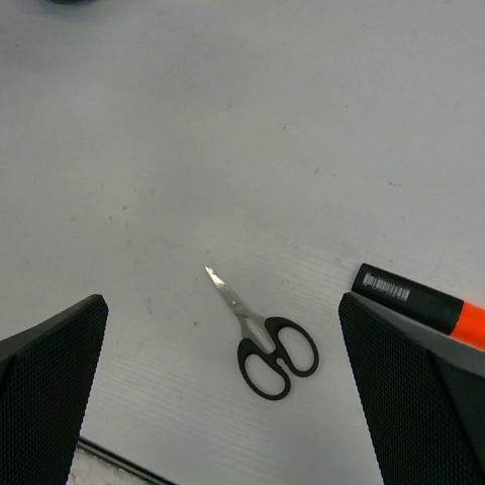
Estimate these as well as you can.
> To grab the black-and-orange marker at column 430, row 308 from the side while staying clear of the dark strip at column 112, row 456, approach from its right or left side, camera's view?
right
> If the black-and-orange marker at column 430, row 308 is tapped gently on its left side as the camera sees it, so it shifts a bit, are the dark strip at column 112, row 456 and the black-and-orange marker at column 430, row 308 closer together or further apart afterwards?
further apart
